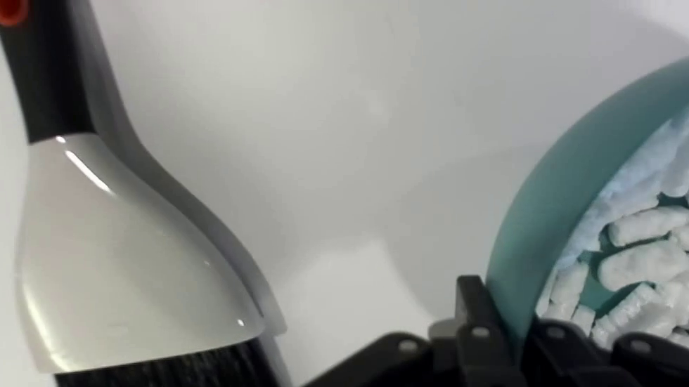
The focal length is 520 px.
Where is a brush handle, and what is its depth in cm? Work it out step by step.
Pixel: (33, 22)
Edges: (11, 72), (77, 59)
Span in pixels = √((77 − 11)² + (72 − 59)²) = 67 px
Real span ≈ 3.3 cm
Depth = focal length × real span / span in pixels = 520 × 3.3 / 67 = 25.6 cm
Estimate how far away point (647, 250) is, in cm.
18.9
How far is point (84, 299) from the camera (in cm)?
29.5
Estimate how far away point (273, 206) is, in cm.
29.0
